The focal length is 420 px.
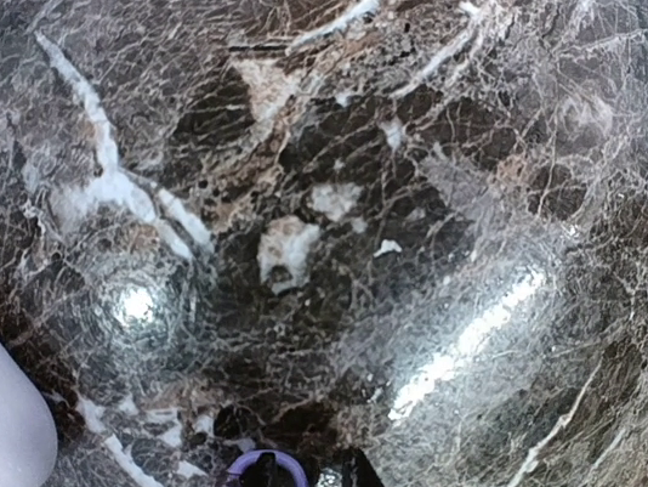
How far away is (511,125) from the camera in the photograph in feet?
0.30

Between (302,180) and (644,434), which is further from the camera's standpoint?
(644,434)

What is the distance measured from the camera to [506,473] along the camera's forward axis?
104 millimetres

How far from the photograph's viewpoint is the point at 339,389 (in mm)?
95

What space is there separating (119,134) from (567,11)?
0.12 m

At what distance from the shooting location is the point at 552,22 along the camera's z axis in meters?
0.09

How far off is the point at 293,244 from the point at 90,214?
47 millimetres

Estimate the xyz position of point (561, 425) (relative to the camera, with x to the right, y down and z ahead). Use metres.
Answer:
(0.073, 0.055, 0.105)

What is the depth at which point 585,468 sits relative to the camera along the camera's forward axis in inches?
4.28

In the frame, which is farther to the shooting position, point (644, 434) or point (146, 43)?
point (644, 434)

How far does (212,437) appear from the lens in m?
0.09

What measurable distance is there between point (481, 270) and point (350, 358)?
38mm

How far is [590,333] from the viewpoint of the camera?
102 millimetres

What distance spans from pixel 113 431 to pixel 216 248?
0.06m

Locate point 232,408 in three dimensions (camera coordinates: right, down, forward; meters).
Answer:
(-0.022, 0.040, 0.093)

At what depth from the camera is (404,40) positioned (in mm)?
87

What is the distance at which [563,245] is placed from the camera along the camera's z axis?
0.319ft

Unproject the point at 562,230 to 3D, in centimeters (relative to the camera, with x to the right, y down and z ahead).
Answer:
(6.2, -0.4, 9.7)

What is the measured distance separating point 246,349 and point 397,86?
0.07 m

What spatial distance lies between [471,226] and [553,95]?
0.140ft

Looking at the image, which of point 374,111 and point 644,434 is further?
point 644,434
